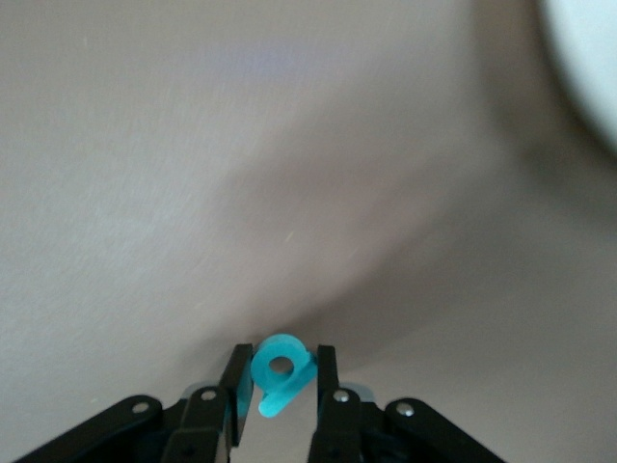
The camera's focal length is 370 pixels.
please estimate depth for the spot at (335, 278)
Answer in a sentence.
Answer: The camera is 163mm from the spot at (335, 278).
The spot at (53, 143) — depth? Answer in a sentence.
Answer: I'd estimate 154mm.
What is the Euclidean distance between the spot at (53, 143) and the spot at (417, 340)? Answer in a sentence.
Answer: The distance is about 178mm.
